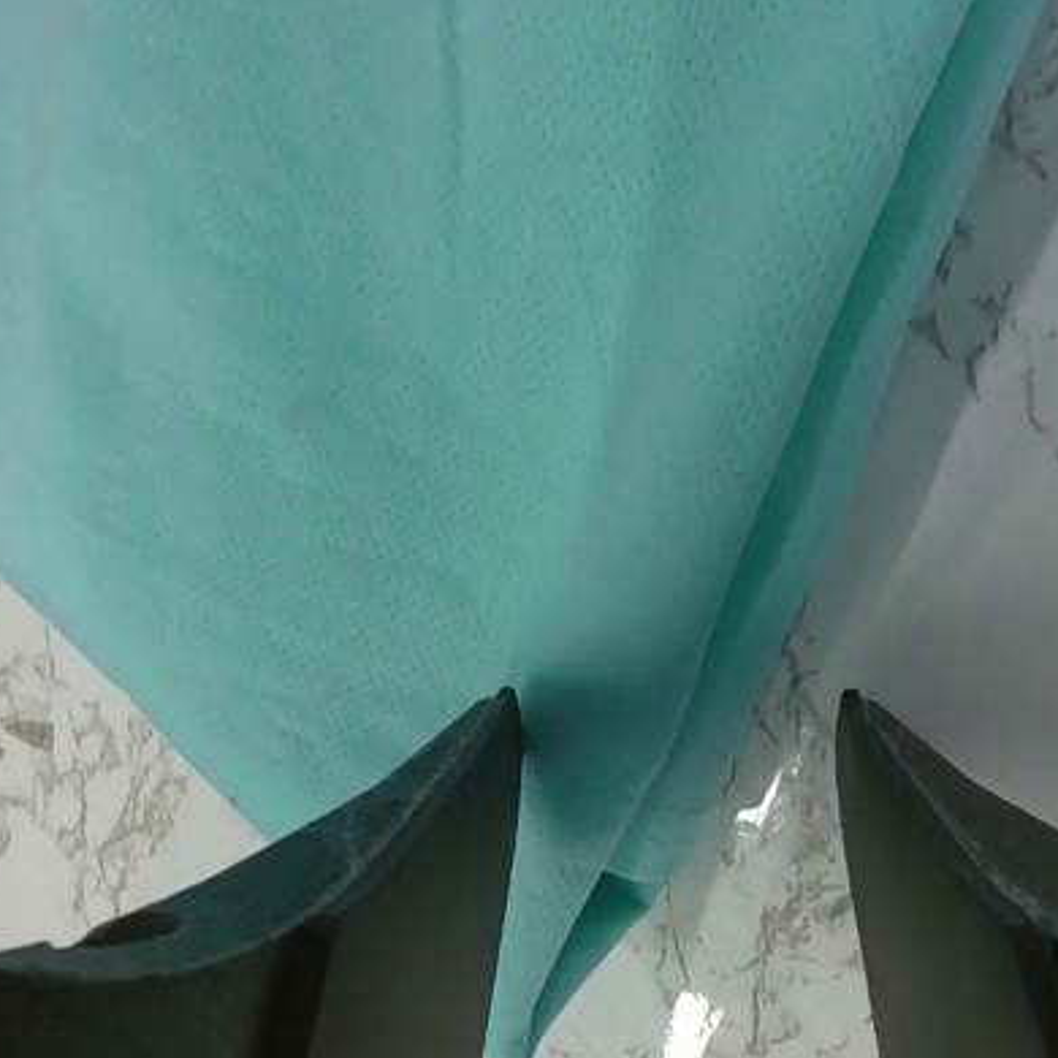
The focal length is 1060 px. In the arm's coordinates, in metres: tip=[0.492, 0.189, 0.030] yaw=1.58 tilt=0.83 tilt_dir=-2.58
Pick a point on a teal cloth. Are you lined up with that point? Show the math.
Teal cloth: at (383, 321)
Where the gripper would land if it went straight down: (675, 731)
Error right in the image ≈ -0.046 m
Error up in the image ≈ 0.056 m
Image right, in the arm's axes = (cos(yaw), sin(yaw)) = (cos(1.58), sin(1.58)) = (-0.009, 1.000)
Image up, in the arm's axes = (-sin(yaw), cos(yaw)) = (-1.000, -0.009)
Move = error right * image right + error up * image up = -0.046 * (-0.009, 1.000) + 0.056 * (-1.000, -0.009) = (-0.056, -0.047) m
Target = tip + move = (0.492, 0.189) + (-0.056, -0.047) = (0.436, 0.142) m
Length of the move = sqrt((-0.056)^2 + (-0.047)^2) = 0.073 m
Lined up (within 0.02 m)? 0.073 >= 0.02, so no
